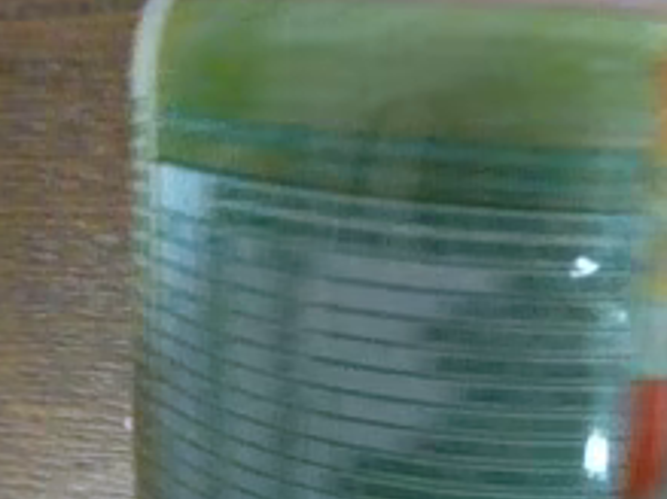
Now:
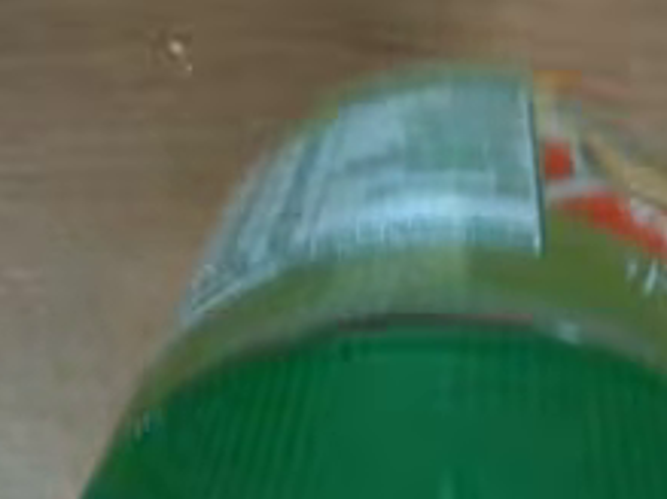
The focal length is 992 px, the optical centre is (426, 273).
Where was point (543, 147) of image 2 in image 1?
moved
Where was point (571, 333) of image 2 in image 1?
moved
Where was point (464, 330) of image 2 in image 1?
moved
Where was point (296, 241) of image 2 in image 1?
moved
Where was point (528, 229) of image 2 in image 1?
moved
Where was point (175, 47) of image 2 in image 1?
out of view
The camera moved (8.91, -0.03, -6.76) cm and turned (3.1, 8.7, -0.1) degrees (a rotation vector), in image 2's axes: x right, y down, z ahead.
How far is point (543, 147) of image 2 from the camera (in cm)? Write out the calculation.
Match in image 1: it moved, so can't triangulate
Estimated depth ~ 10.3 cm
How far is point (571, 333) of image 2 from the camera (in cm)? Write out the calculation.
Match in image 1: it moved, so can't triangulate
Estimated depth ~ 7.3 cm
